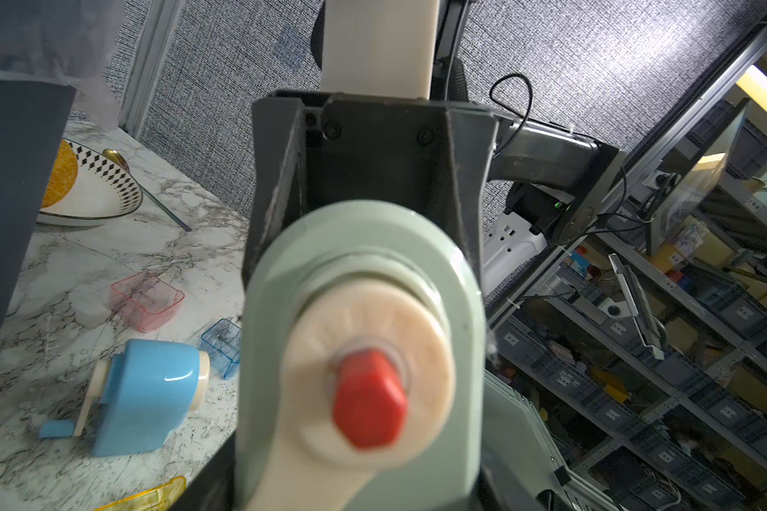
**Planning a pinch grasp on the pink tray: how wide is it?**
About 2.9 in across.

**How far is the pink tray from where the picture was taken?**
It's about 14.2 in away.

